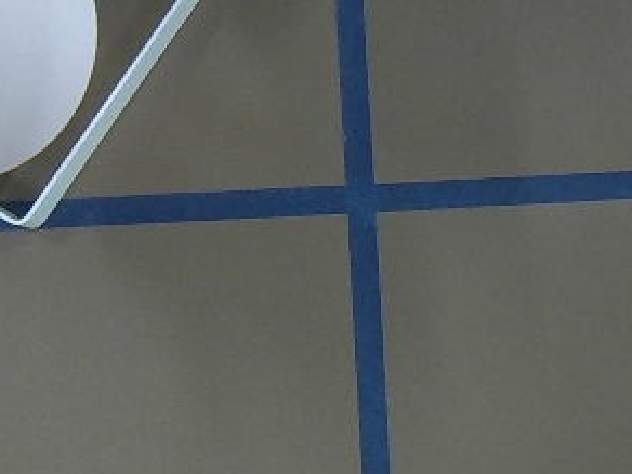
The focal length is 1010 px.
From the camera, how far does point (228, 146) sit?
1.173 feet

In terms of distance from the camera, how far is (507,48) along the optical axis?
353mm

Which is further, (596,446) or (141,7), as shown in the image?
(141,7)

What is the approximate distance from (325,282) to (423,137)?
2.39 inches

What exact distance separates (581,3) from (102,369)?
20.9cm

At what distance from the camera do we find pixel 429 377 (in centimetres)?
34.6

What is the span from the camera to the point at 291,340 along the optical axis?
0.350 metres

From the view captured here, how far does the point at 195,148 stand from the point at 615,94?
0.147m

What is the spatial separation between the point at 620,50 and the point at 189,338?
18.0 centimetres

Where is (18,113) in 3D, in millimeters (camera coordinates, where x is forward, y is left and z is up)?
(258, 71, 29)

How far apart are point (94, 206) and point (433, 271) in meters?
0.118

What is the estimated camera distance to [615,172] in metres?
0.347

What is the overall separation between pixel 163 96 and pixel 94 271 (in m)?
0.065

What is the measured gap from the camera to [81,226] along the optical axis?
35.9 centimetres

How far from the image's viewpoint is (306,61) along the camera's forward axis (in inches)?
14.09

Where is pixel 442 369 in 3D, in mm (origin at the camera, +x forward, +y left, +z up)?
(346, -44, -46)

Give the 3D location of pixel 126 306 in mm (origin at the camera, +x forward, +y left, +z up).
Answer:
(355, 64, -24)

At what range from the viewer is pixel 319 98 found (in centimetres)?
35.7

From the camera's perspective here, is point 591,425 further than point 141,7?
No

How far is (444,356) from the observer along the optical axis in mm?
346
